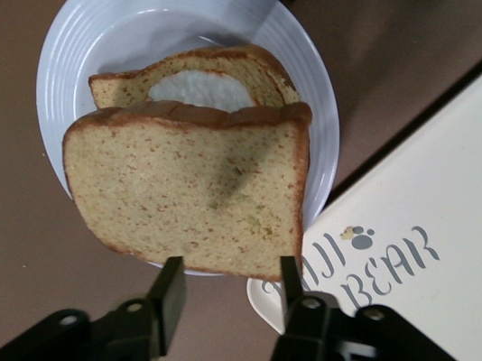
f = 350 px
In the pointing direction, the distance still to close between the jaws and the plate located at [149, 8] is 2.8 inches.
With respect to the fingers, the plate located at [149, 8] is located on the left.
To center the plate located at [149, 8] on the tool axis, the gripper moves 2.1 inches to the left and 5.5 inches up.
